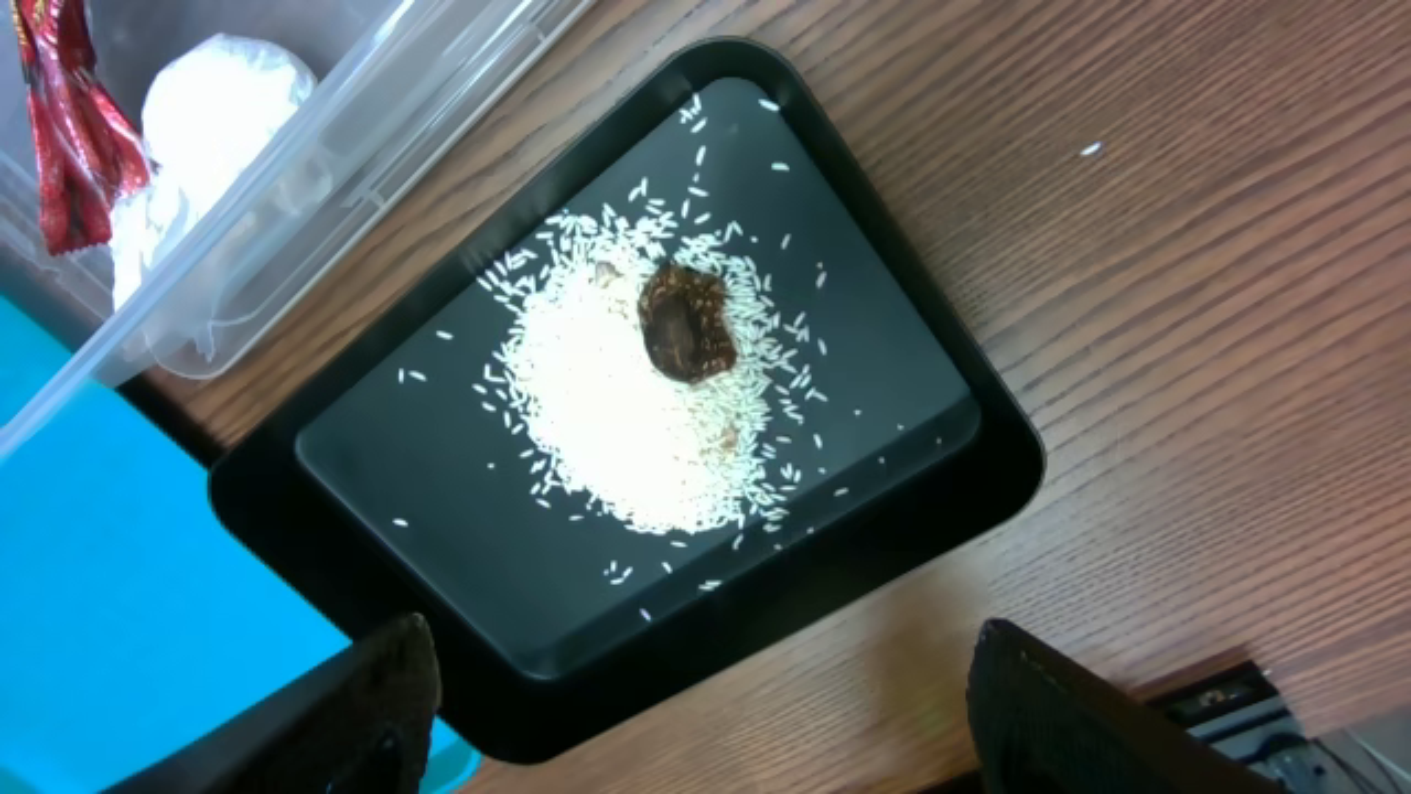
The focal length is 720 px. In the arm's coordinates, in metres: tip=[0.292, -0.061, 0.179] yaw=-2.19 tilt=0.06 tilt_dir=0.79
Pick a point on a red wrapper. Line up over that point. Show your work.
Red wrapper: at (91, 164)
Spot straight below the gripper: (734, 287)
Error right in the image: about -0.213 m
Error up in the image: about 0.045 m
Image right, in the arm's axes = (cos(yaw), sin(yaw)) = (cos(-2.19), sin(-2.19)) = (-0.580, -0.814)
Image up, in the arm's axes = (-sin(yaw), cos(yaw)) = (0.814, -0.580)
Move = error right * image right + error up * image up = -0.213 * (-0.580, -0.814) + 0.045 * (0.814, -0.580) = (0.160, 0.147) m
Goal = tip + move = (0.292, -0.061) + (0.160, 0.147) = (0.452, 0.086) m
Distance to move = sqrt(0.160^2 + 0.147^2) = 0.217 m
Lined up before the move (within 0.02 m)? 0.217 >= 0.02, so no
